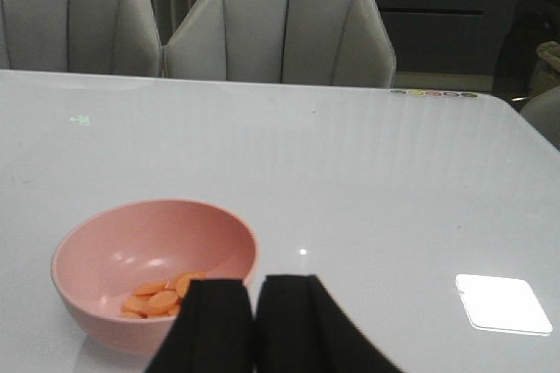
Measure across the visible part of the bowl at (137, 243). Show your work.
Actual span ≈ 13.3 cm
Edge pixels: (75, 318), (225, 210)
Span in the image = √((225 − 75)² + (318 − 210)²) = 185 px
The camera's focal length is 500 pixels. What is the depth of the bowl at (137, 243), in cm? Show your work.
Depth = focal length × actual span ÷ span in the image = 500 × 13.3 ÷ 185 = 35.9 cm
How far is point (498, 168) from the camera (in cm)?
56.7
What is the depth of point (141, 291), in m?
0.367
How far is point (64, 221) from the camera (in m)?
0.461
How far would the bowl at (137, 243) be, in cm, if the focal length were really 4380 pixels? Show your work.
Depth = focal length × actual span ÷ span in the image = 4380 × 13.3 ÷ 185 = 314.9 cm
